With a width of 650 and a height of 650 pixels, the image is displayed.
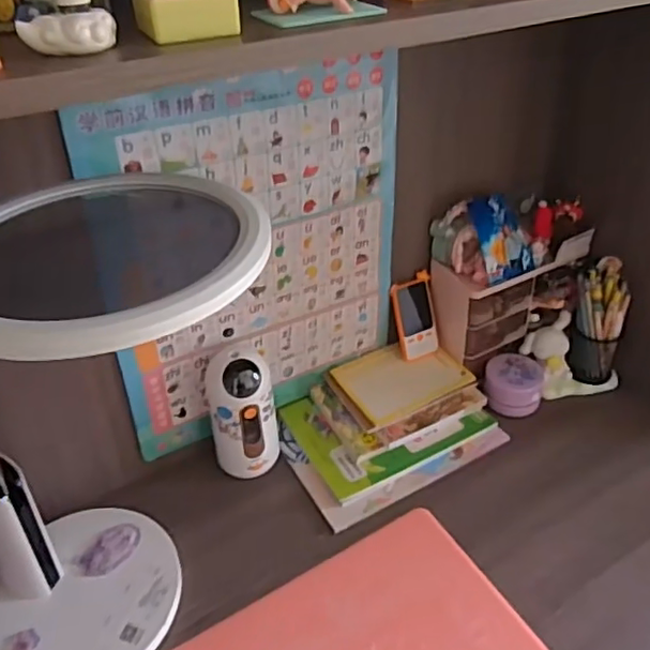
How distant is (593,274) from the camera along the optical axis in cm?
88.6

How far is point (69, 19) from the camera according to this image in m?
0.32

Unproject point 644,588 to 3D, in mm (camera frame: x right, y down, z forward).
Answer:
(347, 280, 710)

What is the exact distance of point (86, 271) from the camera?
2.110 ft

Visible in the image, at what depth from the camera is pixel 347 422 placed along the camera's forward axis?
2.880 feet

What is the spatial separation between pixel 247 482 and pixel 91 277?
0.34 metres

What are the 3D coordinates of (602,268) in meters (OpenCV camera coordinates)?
(0.395, -0.087, 0.884)

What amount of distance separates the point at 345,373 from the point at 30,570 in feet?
1.48

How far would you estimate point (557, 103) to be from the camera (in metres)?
0.89

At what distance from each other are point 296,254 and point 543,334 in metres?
0.40

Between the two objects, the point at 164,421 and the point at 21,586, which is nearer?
the point at 21,586

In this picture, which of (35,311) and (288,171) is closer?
(35,311)

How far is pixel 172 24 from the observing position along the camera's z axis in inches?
13.42

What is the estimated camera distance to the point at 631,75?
0.80 metres

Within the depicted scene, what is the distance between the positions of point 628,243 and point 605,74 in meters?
0.24

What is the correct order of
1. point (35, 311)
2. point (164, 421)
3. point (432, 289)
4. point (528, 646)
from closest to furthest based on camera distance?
point (35, 311) < point (528, 646) < point (164, 421) < point (432, 289)

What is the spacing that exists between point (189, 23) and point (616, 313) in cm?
71.4

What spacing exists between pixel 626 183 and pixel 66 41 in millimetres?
773

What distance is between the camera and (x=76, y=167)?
1.967ft

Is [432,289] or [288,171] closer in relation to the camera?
[288,171]

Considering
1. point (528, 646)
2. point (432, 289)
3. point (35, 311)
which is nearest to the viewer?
point (35, 311)

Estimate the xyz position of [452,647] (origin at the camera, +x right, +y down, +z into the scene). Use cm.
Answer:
(13.0, 32.1, 67.3)

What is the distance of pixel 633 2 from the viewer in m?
0.48
